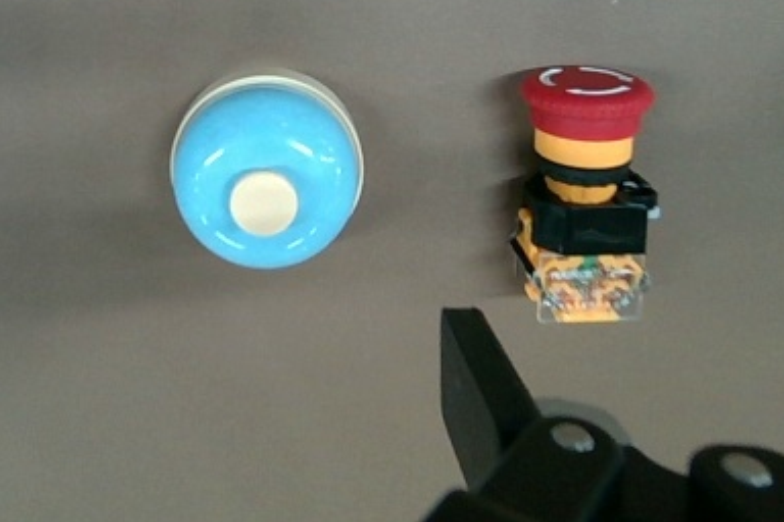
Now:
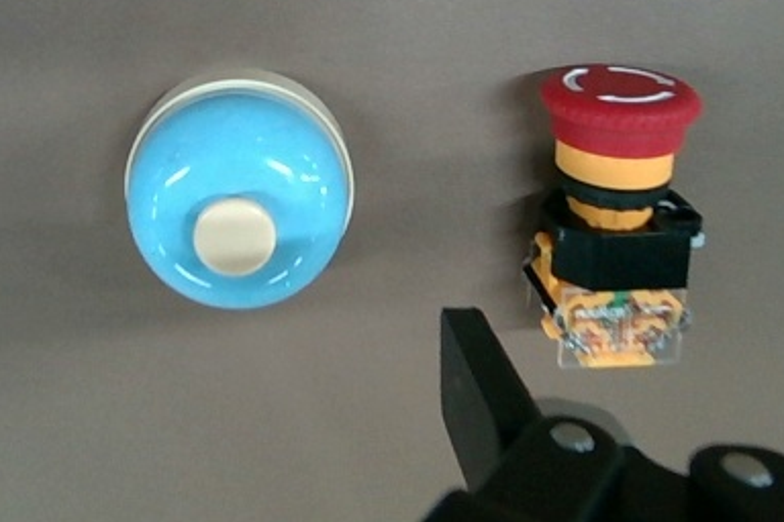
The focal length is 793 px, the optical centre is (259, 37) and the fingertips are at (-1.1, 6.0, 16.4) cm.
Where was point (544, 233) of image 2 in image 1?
[525, 209]
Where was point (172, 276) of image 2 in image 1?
[210, 240]
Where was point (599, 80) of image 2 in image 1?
[569, 77]
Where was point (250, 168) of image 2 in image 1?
[276, 148]
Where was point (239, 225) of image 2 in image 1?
[268, 193]
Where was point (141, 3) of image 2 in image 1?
[185, 12]
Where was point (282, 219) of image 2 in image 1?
[303, 189]
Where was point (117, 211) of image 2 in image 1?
[163, 187]
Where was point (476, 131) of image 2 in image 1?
[468, 123]
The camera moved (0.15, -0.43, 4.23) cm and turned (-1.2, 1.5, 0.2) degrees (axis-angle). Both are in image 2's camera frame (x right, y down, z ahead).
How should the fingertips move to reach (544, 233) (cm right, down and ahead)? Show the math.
In image 1: (525, 209)
Lens distortion: small
Without the rotation = (525, 209) rotated by (1.2, -1.5, -0.2) degrees = (502, 189)
Disparity in y = 189 − 233 = -44 px
Pixels from centre = 189 − 37 = 152 px
Depth = (focal length × move down − pixels from centre × move ahead) ÷ disparity = (793 × (-0.43) − 152 × 4.23) ÷ (-44) = (-340.99 − 642.96) ÷ (-44) = -983.95 ÷ (-44) = 22.4 cm
Right of the camera = (x − centre x) × depth ÷ focal length = (544 − 259) × 22.4 ÷ 793 = 8.1 cm
Down from the camera = (y − centre y) × depth ÷ focal length = (233 − 37) × 22.4 ÷ 793 = 5.5 cm
Offset = (right, down, depth) − fingertips = (8.1, 5.5, 22.4) − (-1.1, 6.0, 16.4) = (9.2, -0.5, 6.0) cm
Between the fingers? no
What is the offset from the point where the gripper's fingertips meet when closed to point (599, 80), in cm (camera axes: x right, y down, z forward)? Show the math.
In image 1: (569, 77)
Lens distortion: small
Without the rotation = (569, 77) rotated by (1.2, -1.5, -0.2) degrees = (545, 59)
Disparity in x = 545 − 599 = -54 px
Pixels from centre = 545 − 259 = 286 px
Depth = (focal length × move right − pixels from centre × move ahead) ÷ disparity = (793 × 0.15 − 286 × 4.23) ÷ (-54) = (118.95 − 1209.78) ÷ (-54) = -1090.83 ÷ (-54) = 20.2 cm
Right of the camera = (x − centre x) × depth ÷ focal length = (599 − 259) × 20.2 ÷ 793 = 8.7 cm
Down from the camera = (y − centre y) × depth ÷ focal length = (80 − 37) × 20.2 ÷ 793 = 1.1 cm
Offset = (right, down, depth) − fingertips = (8.7, 1.1, 20.2) − (-1.1, 6.0, 16.4) = (9.8, -4.9, 3.8) cm
Between the fingers? no
